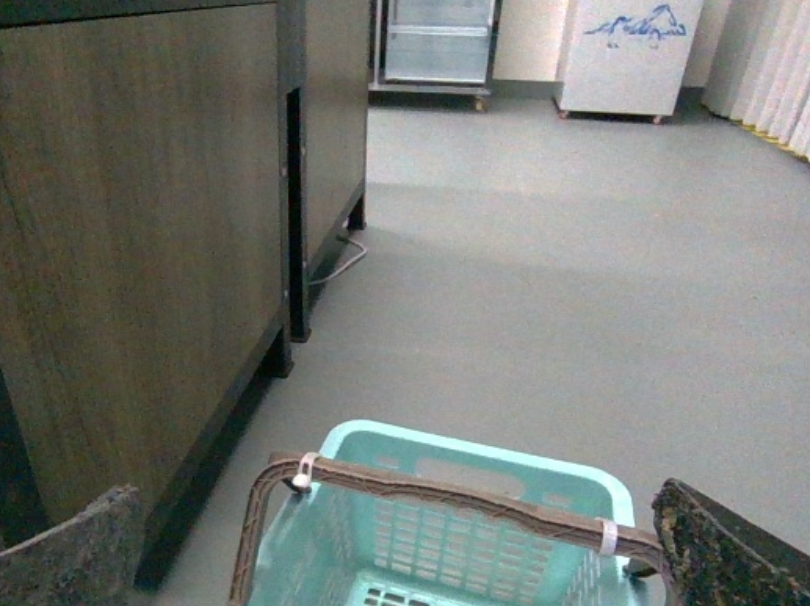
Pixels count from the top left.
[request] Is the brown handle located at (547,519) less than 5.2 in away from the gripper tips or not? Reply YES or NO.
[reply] NO.
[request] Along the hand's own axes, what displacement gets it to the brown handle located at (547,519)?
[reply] 4.8 in to the right; 7.8 in down; 7.9 in forward.
